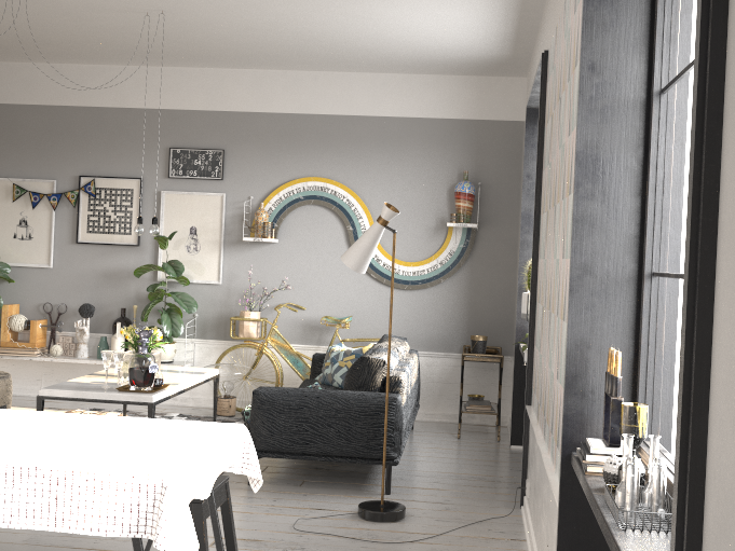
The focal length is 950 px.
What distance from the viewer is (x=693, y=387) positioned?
1355mm

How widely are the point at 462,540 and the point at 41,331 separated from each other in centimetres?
507

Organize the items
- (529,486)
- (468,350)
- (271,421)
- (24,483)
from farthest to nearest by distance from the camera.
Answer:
(468,350)
(271,421)
(529,486)
(24,483)

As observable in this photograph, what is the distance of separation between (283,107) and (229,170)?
29.0 inches

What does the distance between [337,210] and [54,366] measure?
2.92m

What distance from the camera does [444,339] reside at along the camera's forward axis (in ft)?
27.1

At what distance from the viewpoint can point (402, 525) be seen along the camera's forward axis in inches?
198

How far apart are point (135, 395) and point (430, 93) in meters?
3.88

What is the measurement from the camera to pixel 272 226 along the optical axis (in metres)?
8.22

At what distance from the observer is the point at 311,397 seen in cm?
566

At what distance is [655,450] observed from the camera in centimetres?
242

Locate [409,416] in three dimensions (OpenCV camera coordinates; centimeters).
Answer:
(29, 97, 659)

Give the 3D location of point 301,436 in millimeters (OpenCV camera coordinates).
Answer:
(-385, 943, 5632)

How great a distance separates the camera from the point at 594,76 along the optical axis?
3.11 metres

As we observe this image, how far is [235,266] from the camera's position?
8.47m

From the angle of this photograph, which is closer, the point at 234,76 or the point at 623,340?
the point at 623,340

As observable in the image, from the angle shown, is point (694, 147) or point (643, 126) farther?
point (643, 126)

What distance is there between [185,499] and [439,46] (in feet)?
16.9

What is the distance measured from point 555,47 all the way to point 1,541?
3.60 m

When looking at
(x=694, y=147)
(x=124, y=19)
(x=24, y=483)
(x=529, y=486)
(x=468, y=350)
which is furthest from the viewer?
(x=468, y=350)

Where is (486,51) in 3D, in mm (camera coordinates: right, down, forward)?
(901, -1704, 7199)

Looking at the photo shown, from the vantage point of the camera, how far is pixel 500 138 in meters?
8.17

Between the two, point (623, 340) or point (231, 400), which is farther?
point (231, 400)
